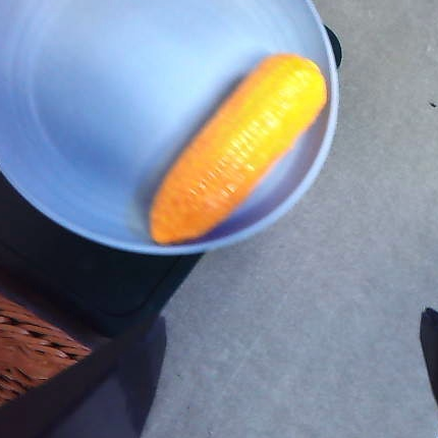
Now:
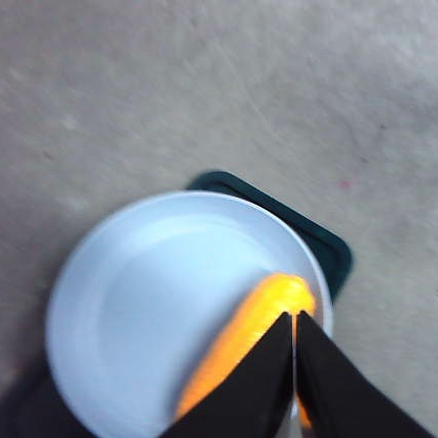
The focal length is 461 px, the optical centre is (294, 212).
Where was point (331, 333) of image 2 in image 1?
[308, 134]
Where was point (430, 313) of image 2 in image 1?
[415, 125]
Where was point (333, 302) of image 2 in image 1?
hidden
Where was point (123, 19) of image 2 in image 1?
out of view
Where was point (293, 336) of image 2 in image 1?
on the gripper
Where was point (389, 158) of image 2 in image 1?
out of view
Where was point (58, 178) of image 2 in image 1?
out of view
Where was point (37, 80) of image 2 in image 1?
out of view
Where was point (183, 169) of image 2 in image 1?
out of view
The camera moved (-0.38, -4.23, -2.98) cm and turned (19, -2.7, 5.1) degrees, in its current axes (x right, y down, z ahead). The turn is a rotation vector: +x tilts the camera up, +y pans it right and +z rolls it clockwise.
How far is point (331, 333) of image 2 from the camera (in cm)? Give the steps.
Same point in image 1: (308, 134)
Lens distortion: small
With the camera's turn undone = (308, 134) rotated by (-19, 2.7, -5.1) degrees = (330, 286)
Shift in y = 286 - 333 = -47 px
Pixels from centre = 286 - 212 = 74 px
Depth = (focal length × move down - pixels from centre × move ahead) / shift = (461 × (-4.23) - 74 × (-2.98)) / (-47) = (-1950.03 - (-220.52)) / (-47) = -1729.51 / (-47) = 36.8 cm
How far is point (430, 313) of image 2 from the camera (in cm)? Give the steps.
Same point in image 1: (415, 125)
Lens distortion: small
With the camera's turn undone = (415, 125) rotated by (-19, 2.7, -5.1) degrees = (436, 268)
Shift in y = 268 - 313 = -45 px
Pixels from centre = 268 - 212 = 56 px
Depth = (focal length × move down - pixels from centre × move ahead) / shift = (461 × (-4.23) - 56 × (-2.98)) / (-45) = (-1950.03 - (-166.88)) / (-45) = -1783.15 / (-45) = 39.6 cm
